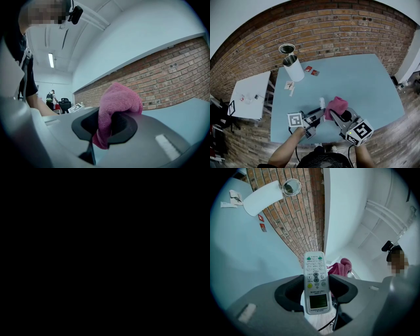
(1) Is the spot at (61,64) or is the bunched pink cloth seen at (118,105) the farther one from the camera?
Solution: The spot at (61,64), I'd say.
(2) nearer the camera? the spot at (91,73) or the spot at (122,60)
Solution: The spot at (122,60) is nearer.
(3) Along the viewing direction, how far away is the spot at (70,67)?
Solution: Depth: 3.060 meters.
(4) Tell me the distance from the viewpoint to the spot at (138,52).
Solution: I'd estimate 0.480 meters.
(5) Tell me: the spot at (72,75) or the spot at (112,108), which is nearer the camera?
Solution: The spot at (112,108) is closest.
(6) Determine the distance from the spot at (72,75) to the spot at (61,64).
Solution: They're about 1.200 meters apart.
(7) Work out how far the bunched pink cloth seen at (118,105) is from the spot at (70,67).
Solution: Best guess: 4.128 meters.
